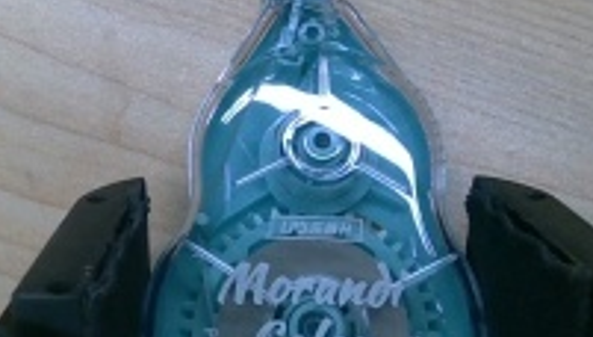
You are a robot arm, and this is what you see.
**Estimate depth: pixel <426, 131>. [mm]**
93 millimeters

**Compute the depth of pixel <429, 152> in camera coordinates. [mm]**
91 millimeters

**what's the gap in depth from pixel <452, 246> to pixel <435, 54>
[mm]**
37 millimeters

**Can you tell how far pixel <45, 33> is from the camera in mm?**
121 millimeters

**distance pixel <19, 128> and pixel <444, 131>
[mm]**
79 millimeters

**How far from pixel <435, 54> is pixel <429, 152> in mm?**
40 millimeters

